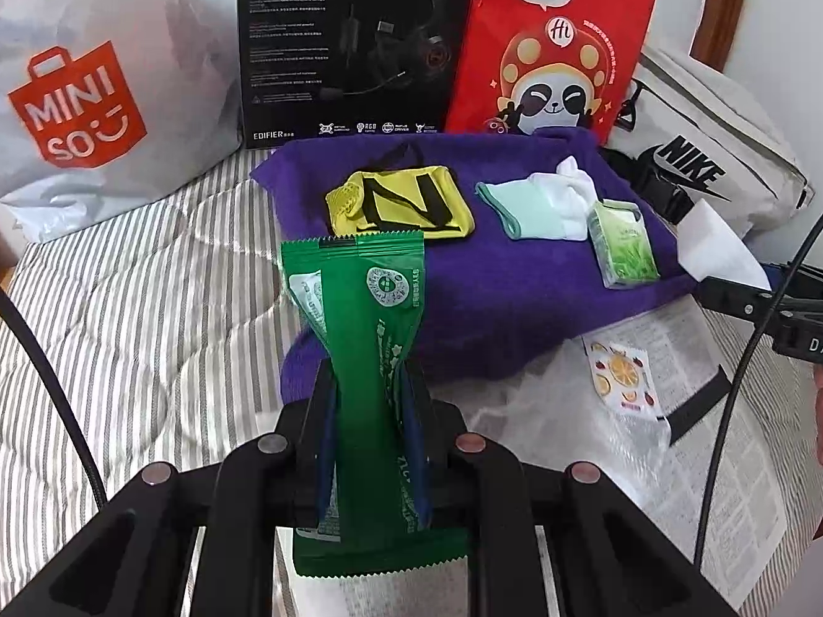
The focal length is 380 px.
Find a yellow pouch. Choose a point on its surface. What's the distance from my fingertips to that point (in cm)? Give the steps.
Where the fingertips would meet: pixel (368, 372), depth ≈ 13.1 cm
Yellow pouch: pixel (424, 200), depth ≈ 28.3 cm
Ahead = object depth − fingertip depth = 28.3 − 13.1 = 15.2 cm
Right of the fingertips ≈ 4.2 cm
Down from the fingertips ≈ -9.0 cm
Straight-line distance = √(ahead² + right² + down²) = √(15.2² + 4.2² + (-9.0)²) = 18.2 cm
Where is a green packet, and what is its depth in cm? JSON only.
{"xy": [355, 287], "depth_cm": 12.1}
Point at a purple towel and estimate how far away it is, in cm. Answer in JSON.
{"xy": [503, 301], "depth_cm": 24.6}
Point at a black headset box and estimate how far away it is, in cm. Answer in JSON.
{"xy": [351, 7], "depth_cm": 26.6}
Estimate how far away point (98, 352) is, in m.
0.196
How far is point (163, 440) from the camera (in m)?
0.169
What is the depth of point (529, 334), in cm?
19.6
